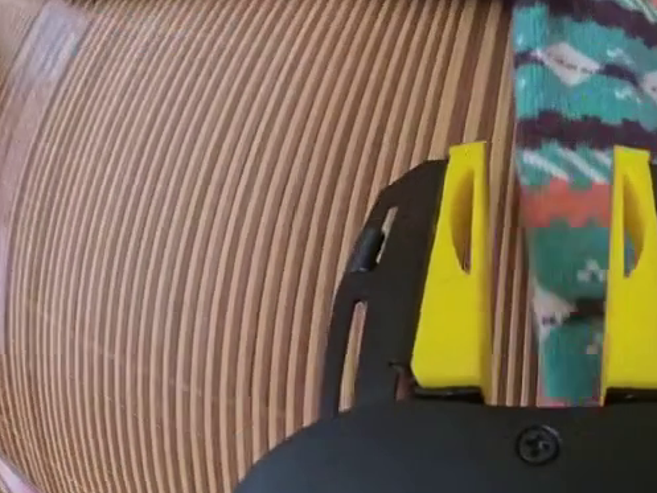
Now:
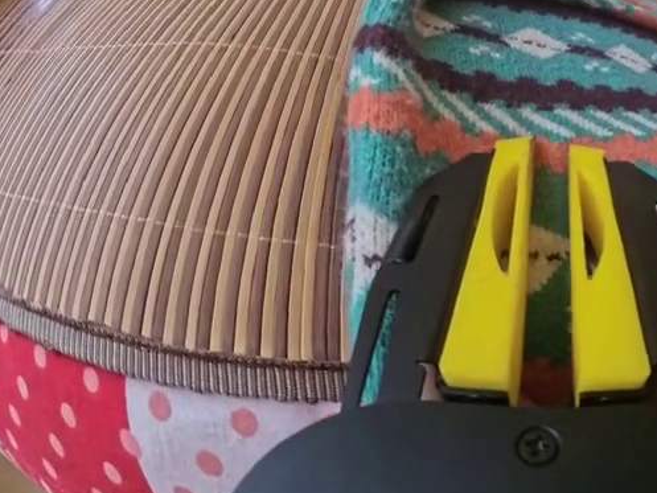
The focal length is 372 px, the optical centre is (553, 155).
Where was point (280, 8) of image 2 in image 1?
[305, 276]
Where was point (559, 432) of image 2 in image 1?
on the gripper
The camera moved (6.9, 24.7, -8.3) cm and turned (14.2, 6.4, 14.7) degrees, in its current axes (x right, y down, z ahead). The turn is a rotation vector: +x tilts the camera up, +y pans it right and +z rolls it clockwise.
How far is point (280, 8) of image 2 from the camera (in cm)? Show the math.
Same point in image 1: (305, 276)
Lens distortion: too large to triangulate
Depth by eye ≈ 21.6 cm
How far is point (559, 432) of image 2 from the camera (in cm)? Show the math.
Same point in image 1: it moves with the camera, so can't triangulate
Depth by eye ≈ 4.8 cm
